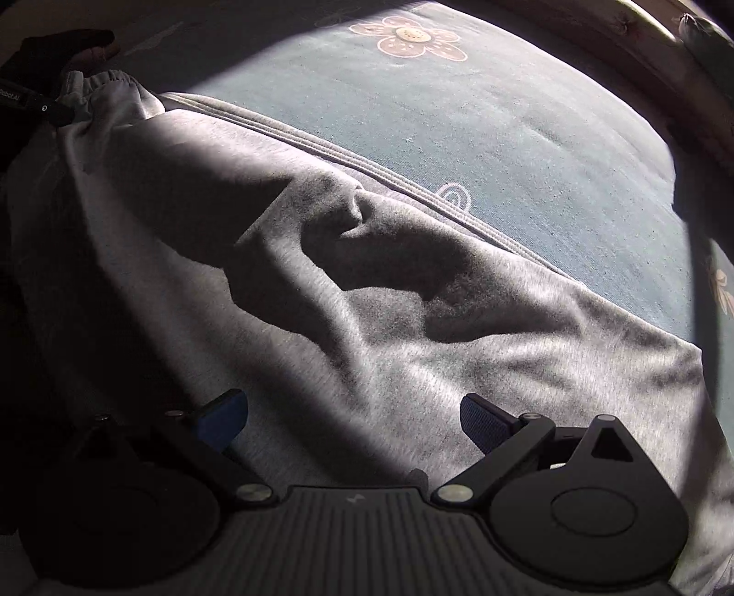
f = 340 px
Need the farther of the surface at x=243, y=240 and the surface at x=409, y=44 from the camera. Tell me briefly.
The more distant is the surface at x=409, y=44.
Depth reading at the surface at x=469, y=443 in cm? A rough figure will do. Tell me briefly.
Approximately 17cm.
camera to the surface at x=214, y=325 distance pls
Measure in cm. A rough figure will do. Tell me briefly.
The depth is 19cm.
